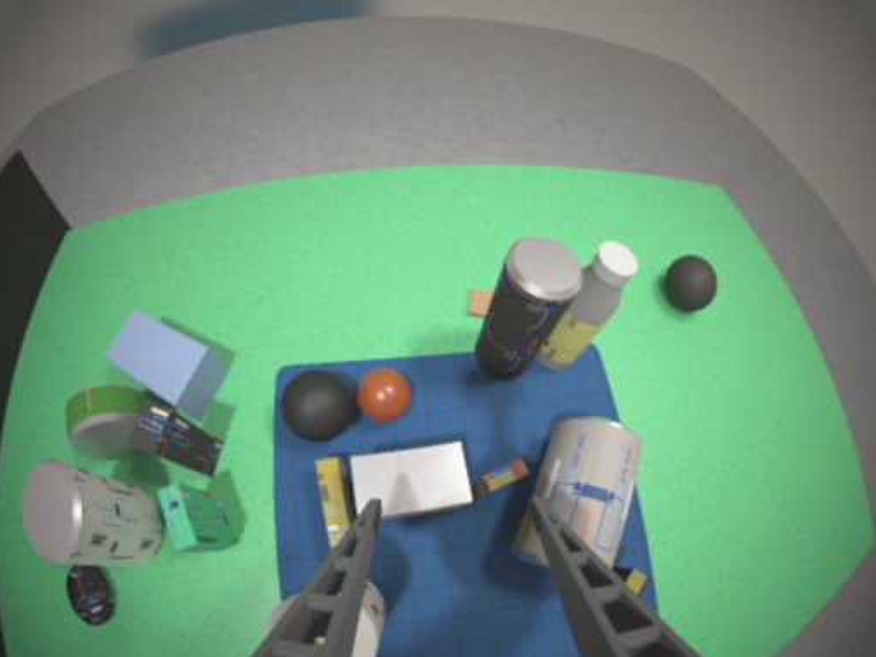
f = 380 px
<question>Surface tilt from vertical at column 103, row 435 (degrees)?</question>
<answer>about 0 degrees</answer>
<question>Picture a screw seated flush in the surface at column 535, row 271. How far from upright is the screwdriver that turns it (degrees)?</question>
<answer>about 0 degrees</answer>
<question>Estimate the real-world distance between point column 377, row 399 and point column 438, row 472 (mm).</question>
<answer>about 75 mm</answer>
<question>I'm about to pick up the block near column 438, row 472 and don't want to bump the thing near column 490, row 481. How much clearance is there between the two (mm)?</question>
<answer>about 7 mm</answer>
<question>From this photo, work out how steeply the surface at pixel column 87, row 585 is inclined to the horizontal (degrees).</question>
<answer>about 1 degree</answer>
